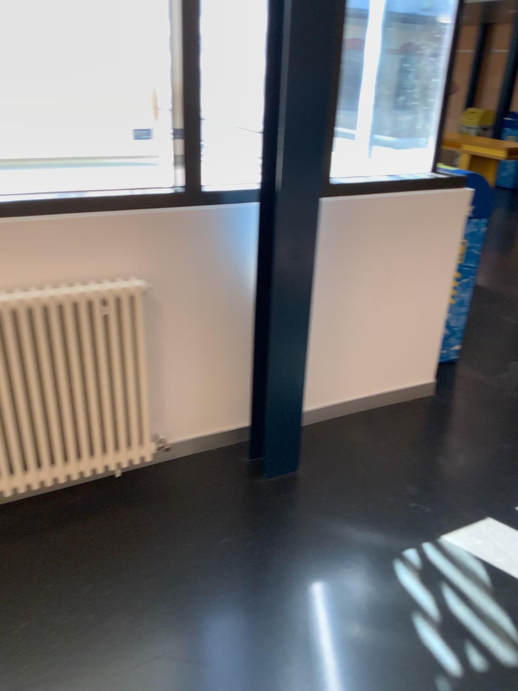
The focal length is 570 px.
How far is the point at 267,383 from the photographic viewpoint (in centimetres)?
218

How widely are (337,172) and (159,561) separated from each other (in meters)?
1.63

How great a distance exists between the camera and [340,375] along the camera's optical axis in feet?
9.06

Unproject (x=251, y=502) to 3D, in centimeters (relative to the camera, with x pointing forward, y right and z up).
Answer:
(221, -3, -63)

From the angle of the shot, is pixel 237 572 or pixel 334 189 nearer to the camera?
pixel 237 572

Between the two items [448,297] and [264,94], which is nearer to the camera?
[264,94]

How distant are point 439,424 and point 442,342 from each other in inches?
28.9

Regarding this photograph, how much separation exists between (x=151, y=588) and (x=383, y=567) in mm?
774

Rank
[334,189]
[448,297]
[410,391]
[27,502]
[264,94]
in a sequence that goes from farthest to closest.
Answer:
1. [448,297]
2. [410,391]
3. [334,189]
4. [27,502]
5. [264,94]

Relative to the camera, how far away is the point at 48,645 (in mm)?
1634

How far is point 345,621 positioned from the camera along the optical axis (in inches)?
68.4

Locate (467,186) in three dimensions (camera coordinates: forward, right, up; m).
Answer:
(2.87, 1.05, 0.76)

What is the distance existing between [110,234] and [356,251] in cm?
108

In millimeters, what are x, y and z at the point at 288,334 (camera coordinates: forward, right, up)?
(2121, 114, 12)

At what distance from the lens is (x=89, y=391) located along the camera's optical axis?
2072 millimetres

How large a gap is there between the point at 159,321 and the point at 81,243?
1.39ft

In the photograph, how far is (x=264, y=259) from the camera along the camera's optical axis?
6.49 feet

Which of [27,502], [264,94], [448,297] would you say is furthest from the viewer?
[448,297]

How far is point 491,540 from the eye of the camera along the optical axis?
2.09 m

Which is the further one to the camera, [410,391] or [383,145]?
[410,391]

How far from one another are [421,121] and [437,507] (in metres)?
1.64

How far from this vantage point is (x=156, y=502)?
2.20 m

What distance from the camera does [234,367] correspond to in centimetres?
233
